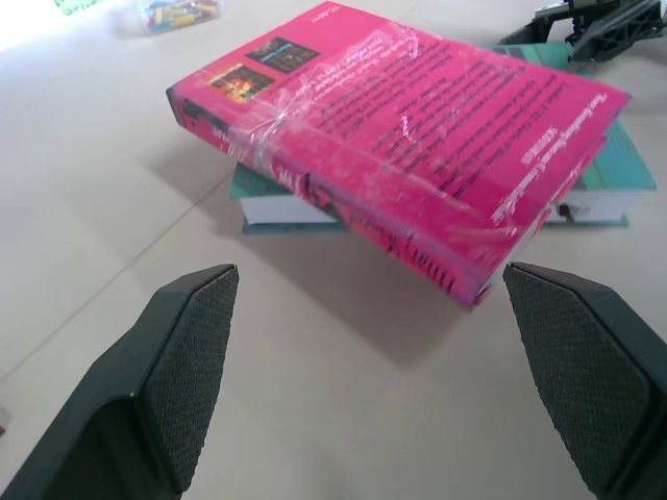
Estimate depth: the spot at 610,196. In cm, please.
The depth is 22.4 cm.

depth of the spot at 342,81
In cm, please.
That's 24.5 cm.

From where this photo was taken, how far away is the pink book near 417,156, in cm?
Approximately 20.2 cm.

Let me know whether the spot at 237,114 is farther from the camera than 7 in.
yes

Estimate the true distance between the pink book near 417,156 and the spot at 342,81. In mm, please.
My estimate is 79 mm.

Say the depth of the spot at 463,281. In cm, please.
Looks like 16.8 cm.

